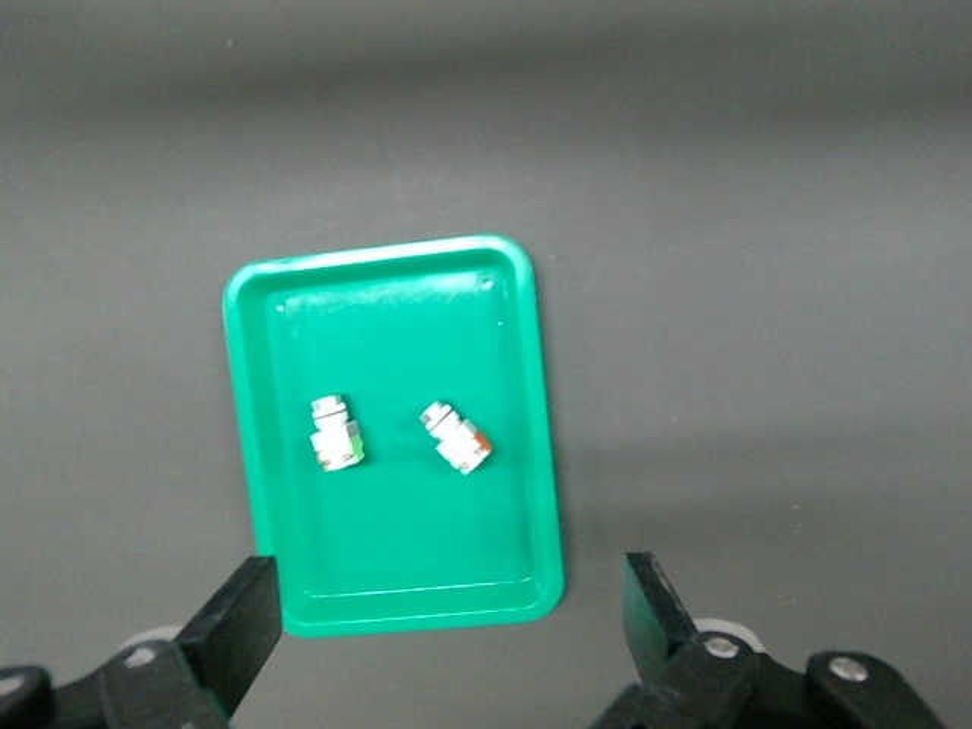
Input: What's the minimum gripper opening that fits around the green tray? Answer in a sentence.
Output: I'd estimate 263 mm.
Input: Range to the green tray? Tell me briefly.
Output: 536 mm, roughly.
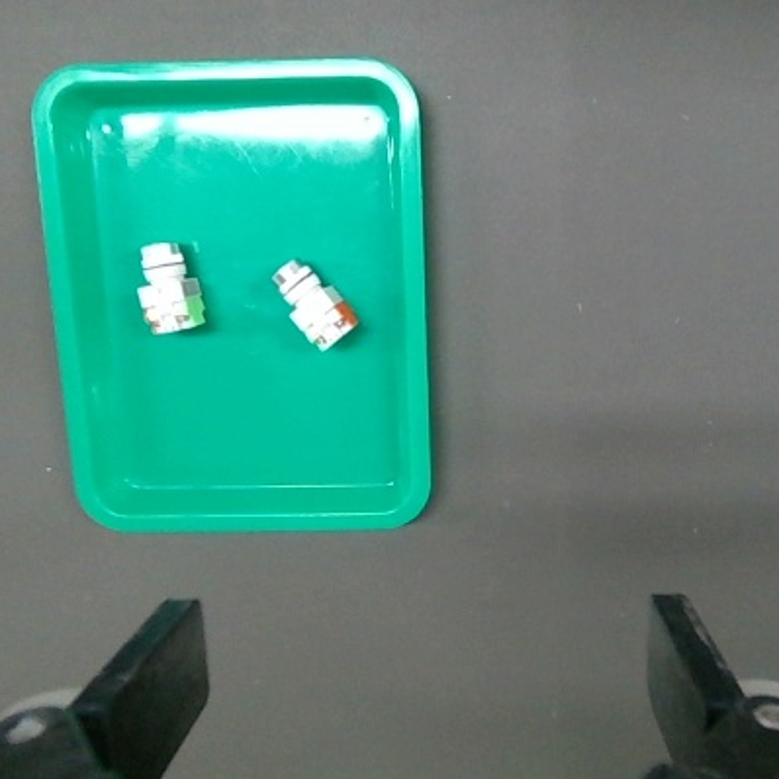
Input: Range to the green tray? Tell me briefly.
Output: 576 mm, roughly.
